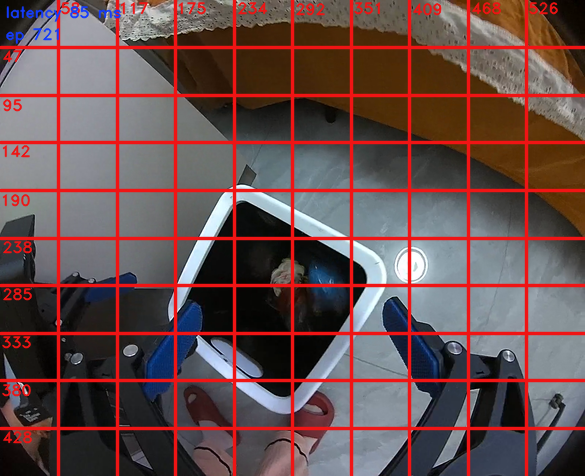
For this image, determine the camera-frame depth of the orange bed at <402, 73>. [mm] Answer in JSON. {"answer_mm": 235}
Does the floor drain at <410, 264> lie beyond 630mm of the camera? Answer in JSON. {"answer": false}
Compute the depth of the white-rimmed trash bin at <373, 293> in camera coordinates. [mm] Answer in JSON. {"answer_mm": 194}
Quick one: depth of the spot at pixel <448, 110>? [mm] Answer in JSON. {"answer_mm": 251}
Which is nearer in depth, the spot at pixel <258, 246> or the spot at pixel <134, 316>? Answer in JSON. {"answer": "spot at pixel <258, 246>"}
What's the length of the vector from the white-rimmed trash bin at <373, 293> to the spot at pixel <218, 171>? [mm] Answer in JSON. {"answer_mm": 376}
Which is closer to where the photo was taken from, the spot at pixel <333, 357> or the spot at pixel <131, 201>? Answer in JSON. {"answer": "spot at pixel <333, 357>"}
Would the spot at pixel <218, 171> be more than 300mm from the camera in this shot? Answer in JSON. {"answer": true}
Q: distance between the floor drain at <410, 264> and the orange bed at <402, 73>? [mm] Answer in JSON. {"answer_mm": 388}
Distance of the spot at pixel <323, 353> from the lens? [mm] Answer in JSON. {"answer_mm": 209}
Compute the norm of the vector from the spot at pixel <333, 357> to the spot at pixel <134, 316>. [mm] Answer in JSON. {"answer_mm": 774}
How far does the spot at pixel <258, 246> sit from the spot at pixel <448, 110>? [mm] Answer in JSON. {"answer_mm": 394}
